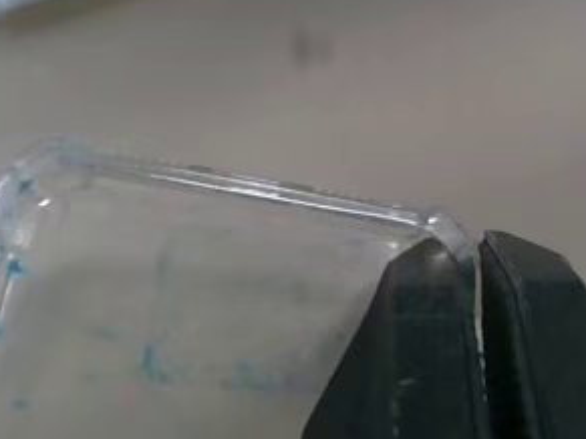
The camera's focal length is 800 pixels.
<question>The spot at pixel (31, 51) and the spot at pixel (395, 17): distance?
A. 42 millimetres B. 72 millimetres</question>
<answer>B</answer>
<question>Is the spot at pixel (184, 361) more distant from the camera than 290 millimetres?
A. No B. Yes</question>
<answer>A</answer>
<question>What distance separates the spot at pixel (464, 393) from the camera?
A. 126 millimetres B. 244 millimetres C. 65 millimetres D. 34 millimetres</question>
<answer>C</answer>
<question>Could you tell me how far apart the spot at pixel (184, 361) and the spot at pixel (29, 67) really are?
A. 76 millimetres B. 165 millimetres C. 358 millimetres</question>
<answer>A</answer>
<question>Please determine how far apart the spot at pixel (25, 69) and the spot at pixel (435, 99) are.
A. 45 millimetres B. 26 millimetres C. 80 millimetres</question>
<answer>C</answer>
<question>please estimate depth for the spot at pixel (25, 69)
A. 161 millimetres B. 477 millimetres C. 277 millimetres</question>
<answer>A</answer>
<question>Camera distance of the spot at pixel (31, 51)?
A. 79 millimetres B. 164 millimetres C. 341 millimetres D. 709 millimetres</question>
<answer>B</answer>
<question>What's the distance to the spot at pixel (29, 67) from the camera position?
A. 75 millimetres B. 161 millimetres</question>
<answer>B</answer>
